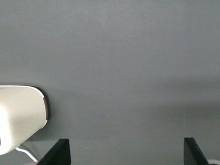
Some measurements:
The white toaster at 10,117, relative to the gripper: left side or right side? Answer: left
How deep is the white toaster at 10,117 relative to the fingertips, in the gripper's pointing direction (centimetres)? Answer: 26.7
